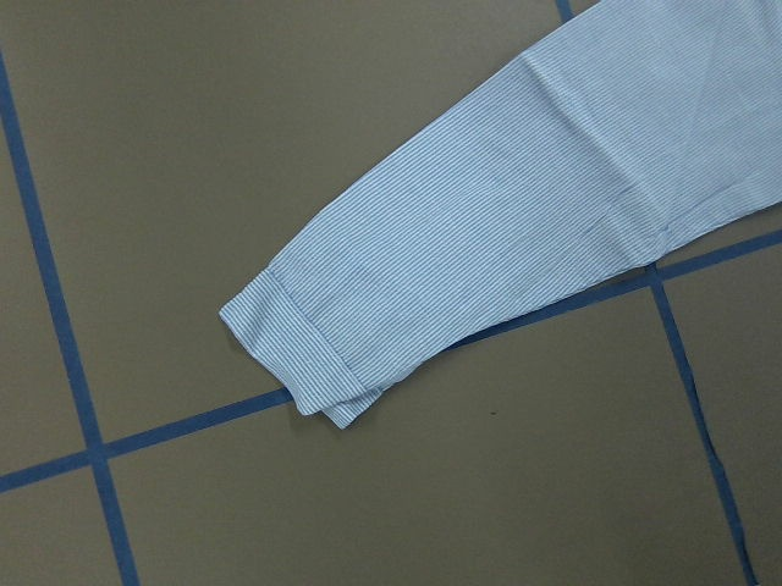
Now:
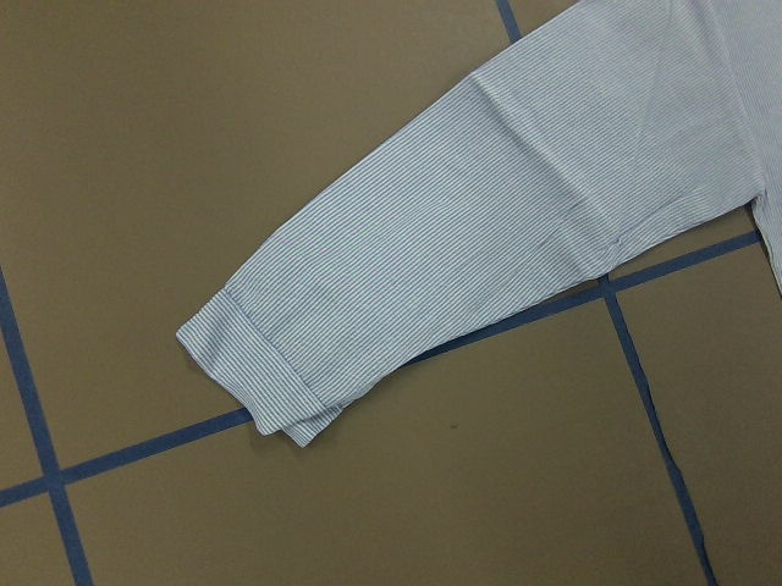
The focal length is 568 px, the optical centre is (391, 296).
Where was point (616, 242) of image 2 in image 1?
[665, 229]
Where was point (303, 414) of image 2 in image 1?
[344, 396]
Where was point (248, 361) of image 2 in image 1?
[290, 342]
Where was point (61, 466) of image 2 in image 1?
[104, 440]
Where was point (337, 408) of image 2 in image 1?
[378, 391]
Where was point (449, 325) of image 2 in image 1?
[492, 310]
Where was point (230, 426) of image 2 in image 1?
[270, 406]
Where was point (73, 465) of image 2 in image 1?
[116, 440]
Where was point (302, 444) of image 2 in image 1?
[341, 426]
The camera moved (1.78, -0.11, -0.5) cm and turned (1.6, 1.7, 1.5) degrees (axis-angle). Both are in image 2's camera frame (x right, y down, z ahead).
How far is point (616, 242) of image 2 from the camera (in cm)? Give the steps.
Same point in image 1: (665, 229)
Lens distortion: small
With the camera's turn undone = (665, 229) rotated by (-1.6, -1.7, -1.5) degrees = (642, 239)
Shift in x = 642 - 616 = 26 px
Pixels from centre = 642 - 391 = 251 px
Depth = (focal length × move right - pixels from centre × move ahead) / shift = (568 × 1.78 - 251 × (-0.5)) / 26 = (1011.04 - (-125.5)) / 26 = 1136.54 / 26 = 43.7 cm
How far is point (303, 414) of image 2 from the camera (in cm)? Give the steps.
Same point in image 1: (344, 396)
Lens distortion: small
With the camera's turn undone = (344, 396) rotated by (-1.6, -1.7, -1.5) degrees = (330, 414)
Shift in x = 330 - 303 = 27 px
Pixels from centre = 330 - 391 = -61 px
Depth = (focal length × move right - pixels from centre × move ahead) / shift = (568 × 1.78 - (-61) × (-0.5)) / 27 = (1011.04 - 30.5) / 27 = 980.54 / 27 = 36.3 cm
